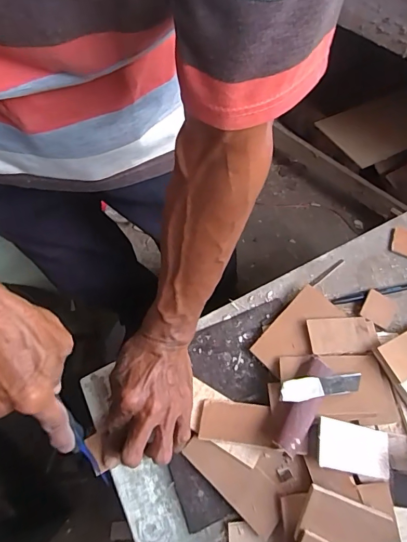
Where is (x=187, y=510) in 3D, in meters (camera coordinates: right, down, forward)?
(-0.013, 0.231, 0.434)

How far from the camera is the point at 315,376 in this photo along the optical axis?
44.0cm

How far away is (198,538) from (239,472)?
69 mm

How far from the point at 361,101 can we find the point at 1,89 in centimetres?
106.8

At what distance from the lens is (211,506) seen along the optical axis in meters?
0.432

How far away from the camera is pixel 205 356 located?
490mm

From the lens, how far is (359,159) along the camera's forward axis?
1128 millimetres

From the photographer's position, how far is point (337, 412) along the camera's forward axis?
0.435 m

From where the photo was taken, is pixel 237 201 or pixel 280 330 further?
pixel 280 330

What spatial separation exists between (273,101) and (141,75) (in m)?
0.168

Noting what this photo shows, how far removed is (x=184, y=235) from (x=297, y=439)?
9.15 inches

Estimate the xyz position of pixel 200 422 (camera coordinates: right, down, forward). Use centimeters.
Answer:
(0.0, 15.5, 45.2)

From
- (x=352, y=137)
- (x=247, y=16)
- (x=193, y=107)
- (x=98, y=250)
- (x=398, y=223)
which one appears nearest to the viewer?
(x=247, y=16)

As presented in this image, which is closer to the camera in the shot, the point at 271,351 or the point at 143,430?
the point at 143,430

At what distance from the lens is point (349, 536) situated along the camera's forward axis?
0.392 metres

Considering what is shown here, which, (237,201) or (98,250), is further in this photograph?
(98,250)

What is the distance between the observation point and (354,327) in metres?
0.478

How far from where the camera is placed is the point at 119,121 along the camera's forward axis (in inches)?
15.29

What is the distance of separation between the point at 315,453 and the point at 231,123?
34.0 centimetres

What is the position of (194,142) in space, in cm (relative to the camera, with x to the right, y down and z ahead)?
(-0.6, -9.4, 28.5)

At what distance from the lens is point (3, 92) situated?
0.274 metres

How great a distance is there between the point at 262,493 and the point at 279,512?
2.2cm

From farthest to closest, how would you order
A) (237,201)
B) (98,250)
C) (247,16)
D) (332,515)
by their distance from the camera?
(98,250), (332,515), (237,201), (247,16)
